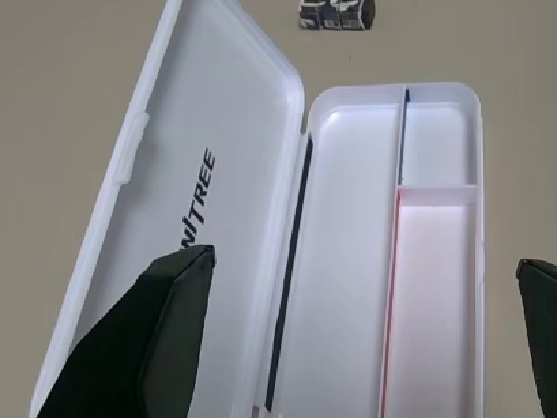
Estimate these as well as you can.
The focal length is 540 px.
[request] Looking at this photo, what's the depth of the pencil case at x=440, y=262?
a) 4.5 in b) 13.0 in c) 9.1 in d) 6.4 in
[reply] c
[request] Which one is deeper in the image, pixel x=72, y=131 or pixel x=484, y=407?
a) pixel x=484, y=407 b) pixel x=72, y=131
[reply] b
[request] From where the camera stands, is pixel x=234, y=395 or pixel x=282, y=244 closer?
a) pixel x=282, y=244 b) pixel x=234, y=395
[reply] b
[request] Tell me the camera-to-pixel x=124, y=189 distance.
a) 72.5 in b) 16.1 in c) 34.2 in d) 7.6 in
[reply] d
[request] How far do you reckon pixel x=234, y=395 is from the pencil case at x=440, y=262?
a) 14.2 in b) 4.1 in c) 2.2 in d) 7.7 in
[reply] b
